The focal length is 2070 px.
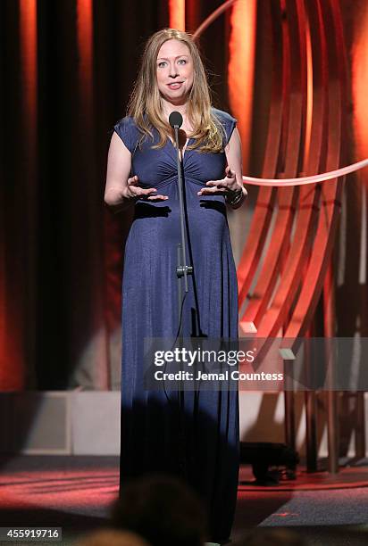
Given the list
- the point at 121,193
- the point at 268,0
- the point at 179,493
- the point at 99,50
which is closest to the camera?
the point at 179,493

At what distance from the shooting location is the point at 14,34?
1080 cm

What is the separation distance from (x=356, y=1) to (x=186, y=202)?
512 centimetres

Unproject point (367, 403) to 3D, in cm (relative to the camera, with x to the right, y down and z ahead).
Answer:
(96, 68, 1080)

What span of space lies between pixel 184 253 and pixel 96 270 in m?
6.23

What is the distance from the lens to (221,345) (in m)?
5.87

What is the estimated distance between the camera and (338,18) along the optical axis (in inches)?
361

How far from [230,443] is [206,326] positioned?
0.36 metres

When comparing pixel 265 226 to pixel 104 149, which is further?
pixel 104 149

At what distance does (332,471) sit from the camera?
30.9 ft

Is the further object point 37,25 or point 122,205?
point 37,25

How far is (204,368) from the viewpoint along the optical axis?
5.82 meters

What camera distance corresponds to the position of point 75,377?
11.5 m

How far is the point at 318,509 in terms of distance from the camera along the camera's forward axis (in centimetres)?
738

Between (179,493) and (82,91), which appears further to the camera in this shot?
(82,91)

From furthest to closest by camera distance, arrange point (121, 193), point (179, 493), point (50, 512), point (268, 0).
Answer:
1. point (268, 0)
2. point (50, 512)
3. point (121, 193)
4. point (179, 493)

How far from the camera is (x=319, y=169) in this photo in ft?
30.4

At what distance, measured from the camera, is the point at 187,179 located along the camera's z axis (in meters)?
5.87

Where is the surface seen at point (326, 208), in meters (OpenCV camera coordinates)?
(0.64, -0.29, 9.28)

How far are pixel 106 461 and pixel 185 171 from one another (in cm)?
479

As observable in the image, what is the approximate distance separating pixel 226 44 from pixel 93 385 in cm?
204

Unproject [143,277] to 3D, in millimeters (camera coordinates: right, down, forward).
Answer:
(-116, 11, 5914)

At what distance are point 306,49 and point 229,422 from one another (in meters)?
3.83
